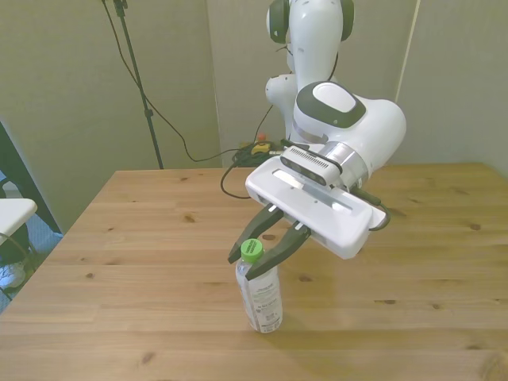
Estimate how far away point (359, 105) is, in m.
0.466
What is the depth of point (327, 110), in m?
0.461
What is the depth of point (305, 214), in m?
0.418
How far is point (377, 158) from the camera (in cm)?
45.8
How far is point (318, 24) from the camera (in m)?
0.578
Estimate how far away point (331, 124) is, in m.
0.463
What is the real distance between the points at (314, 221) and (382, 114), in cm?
20.3
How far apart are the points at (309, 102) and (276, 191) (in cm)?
14.5
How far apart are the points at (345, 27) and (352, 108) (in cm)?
22.8
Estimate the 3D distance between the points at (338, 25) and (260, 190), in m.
0.359
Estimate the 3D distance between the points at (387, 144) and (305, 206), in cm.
15.9
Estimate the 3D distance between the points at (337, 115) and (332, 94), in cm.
4.1
